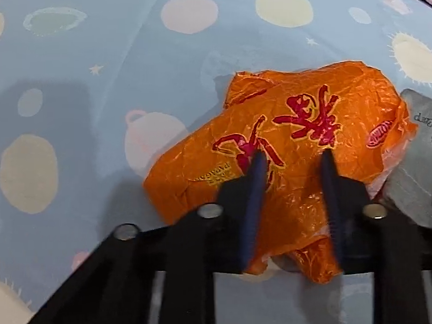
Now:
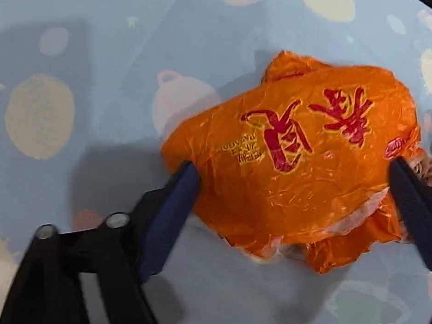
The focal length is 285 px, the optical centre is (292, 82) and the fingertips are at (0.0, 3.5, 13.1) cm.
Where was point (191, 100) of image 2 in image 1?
[164, 138]
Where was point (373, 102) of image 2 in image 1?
[339, 97]
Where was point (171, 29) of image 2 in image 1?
[132, 70]
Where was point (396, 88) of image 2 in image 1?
[363, 73]
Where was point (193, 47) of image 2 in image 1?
[154, 83]
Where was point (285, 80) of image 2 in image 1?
[248, 101]
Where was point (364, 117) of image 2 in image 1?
[332, 115]
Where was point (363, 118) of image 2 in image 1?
[330, 116]
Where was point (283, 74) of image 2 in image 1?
[245, 96]
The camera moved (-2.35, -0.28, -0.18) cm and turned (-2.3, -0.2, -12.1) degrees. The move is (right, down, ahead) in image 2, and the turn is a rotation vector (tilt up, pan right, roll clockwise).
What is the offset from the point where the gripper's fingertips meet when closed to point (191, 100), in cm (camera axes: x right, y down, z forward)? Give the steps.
Same point in image 1: (164, 138)
Lens distortion: too large to triangulate
Depth by eye ≈ 15.7 cm
Right of the camera ≈ -5.8 cm
Down from the camera ≈ 1.0 cm
Offset = (right, down, depth) - fingertips = (-5.8, 1.0, 15.7) - (0.0, 3.5, 13.1) = (-5.8, -2.5, 2.6) cm
Between the fingers? no
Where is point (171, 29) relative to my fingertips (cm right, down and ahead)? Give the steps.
Same point in image 1: (132, 70)
Lens distortion: too large to triangulate
Depth by eye ≈ 17.3 cm
Right of the camera ≈ -7.9 cm
Down from the camera ≈ -3.5 cm
Offset = (right, down, depth) - fingertips = (-7.9, -3.5, 17.3) - (0.0, 3.5, 13.1) = (-7.9, -7.0, 4.2) cm
Between the fingers? no
